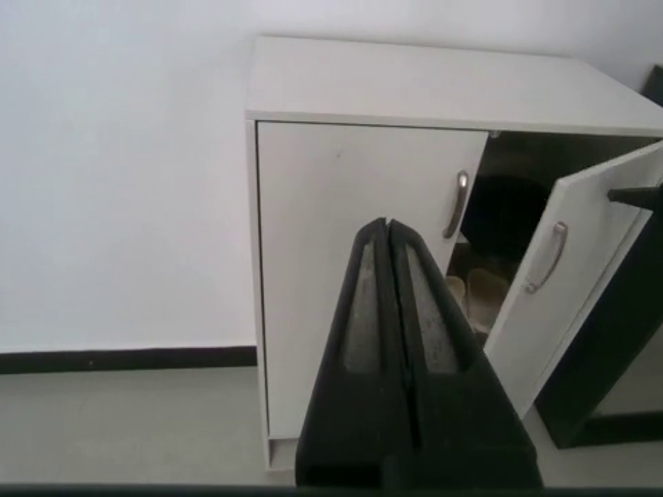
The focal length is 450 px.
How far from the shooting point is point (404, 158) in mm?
360

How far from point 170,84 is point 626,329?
658 mm

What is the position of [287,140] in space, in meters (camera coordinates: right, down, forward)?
(-0.032, -0.080, 0.337)

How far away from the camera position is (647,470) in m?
0.741

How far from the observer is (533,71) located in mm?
477

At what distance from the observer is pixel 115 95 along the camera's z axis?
0.525 meters

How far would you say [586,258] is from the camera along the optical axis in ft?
1.422

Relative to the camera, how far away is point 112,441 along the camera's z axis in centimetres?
71.6

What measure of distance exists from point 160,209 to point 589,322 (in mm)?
643

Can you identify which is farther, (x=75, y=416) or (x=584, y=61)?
(x=75, y=416)

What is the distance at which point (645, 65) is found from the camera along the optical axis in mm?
559

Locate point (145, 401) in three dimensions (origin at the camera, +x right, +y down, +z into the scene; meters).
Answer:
(-0.307, 0.253, 0.761)

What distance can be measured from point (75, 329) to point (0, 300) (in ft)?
0.354

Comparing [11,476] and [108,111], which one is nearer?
[108,111]

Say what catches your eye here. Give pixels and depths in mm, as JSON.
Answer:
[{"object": "cabinet", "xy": [366, 180], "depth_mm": 368}]

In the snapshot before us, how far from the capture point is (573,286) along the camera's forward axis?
45.8 centimetres

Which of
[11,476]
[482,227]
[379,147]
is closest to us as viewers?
[379,147]

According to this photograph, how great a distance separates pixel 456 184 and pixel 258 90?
0.582 ft
